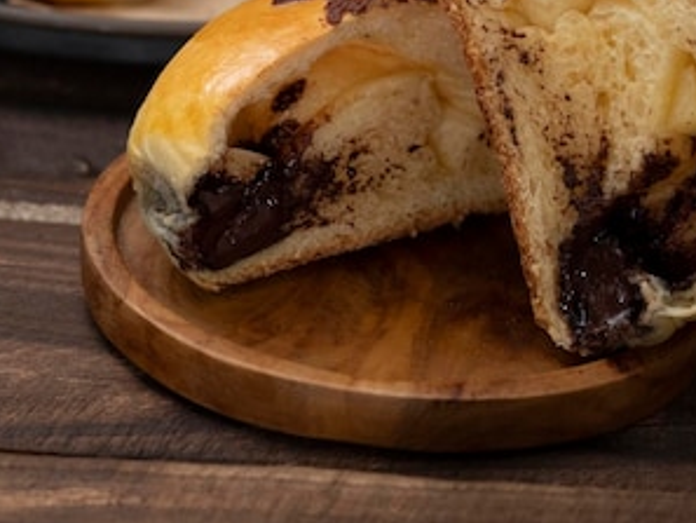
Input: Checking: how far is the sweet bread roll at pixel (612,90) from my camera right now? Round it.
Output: 0.59 m
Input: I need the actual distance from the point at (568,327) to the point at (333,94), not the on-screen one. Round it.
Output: 0.07 m
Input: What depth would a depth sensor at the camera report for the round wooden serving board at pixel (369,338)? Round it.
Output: 0.59 m
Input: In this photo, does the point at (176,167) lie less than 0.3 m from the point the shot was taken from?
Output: no
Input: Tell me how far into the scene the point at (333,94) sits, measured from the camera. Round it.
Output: 0.61 m
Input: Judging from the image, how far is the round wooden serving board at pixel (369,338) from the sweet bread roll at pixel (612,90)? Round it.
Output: 0.07 m
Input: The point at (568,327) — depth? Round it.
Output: 0.58 m
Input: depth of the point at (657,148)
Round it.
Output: 0.58 m
